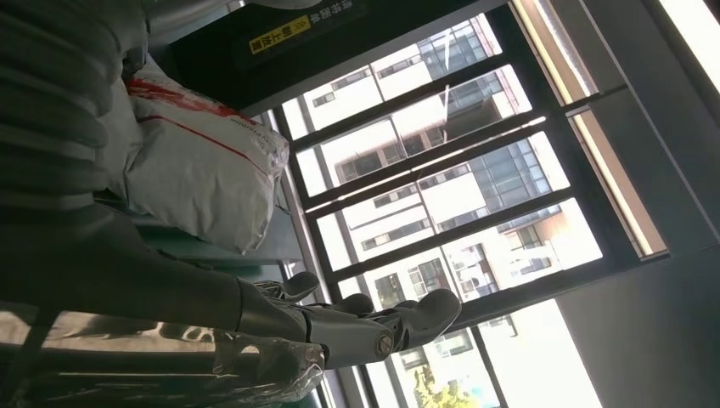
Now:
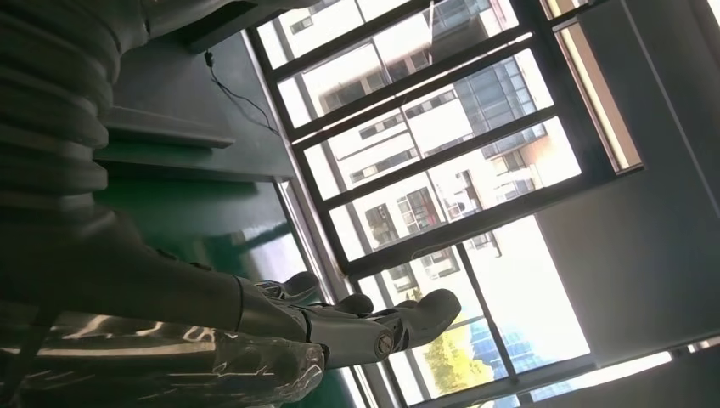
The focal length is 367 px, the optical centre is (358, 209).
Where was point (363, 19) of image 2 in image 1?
[382, 99]
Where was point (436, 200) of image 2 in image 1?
[448, 272]
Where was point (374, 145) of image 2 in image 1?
[387, 216]
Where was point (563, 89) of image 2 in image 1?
[578, 170]
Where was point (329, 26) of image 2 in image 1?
[350, 103]
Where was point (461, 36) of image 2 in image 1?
[475, 114]
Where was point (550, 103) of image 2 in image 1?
[566, 184]
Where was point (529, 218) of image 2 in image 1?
[549, 301]
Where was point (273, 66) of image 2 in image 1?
[294, 137]
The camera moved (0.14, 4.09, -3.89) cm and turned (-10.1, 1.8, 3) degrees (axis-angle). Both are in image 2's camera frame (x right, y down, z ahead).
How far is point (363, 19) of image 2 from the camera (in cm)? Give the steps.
Same point in image 1: (382, 99)
Lens distortion: small
Without the rotation = (382, 99) rotated by (10.1, -1.8, -3) degrees = (364, 23)
Parallax in y = 23 - 19 = 4 px, too small to triangulate
Depth ≈ 267.0 cm
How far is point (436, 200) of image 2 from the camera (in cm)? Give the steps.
Same point in image 1: (448, 272)
Lens distortion: small
Without the rotation = (448, 272) rotated by (10.1, -1.8, -3) degrees = (436, 202)
Parallax in y = 202 - 200 = 2 px, too small to triangulate
Depth ≈ 264.8 cm
